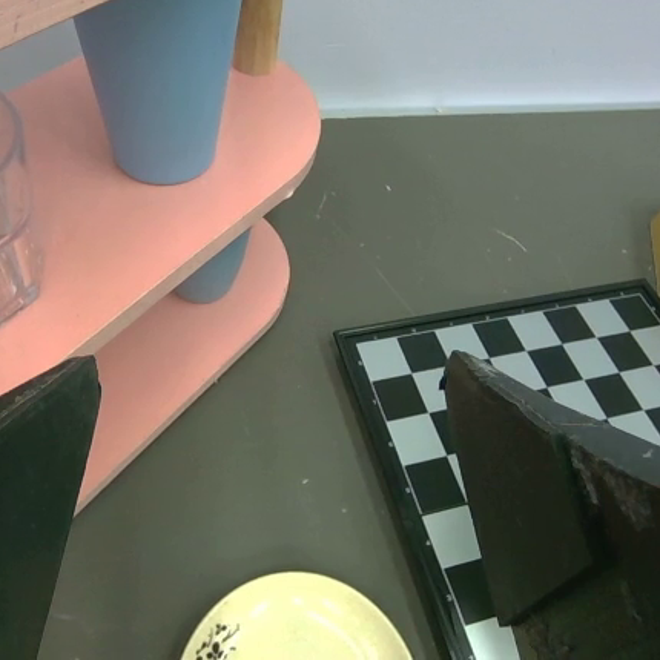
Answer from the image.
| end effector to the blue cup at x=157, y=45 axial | 171 mm |
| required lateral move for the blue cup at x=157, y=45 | left |
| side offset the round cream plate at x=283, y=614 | right 10 mm |
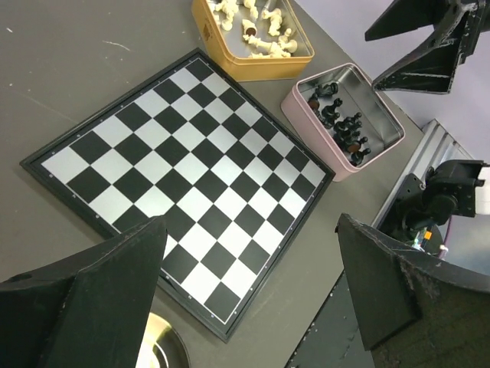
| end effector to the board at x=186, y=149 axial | 225 mm |
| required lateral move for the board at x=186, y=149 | left |
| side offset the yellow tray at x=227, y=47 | left 40 mm |
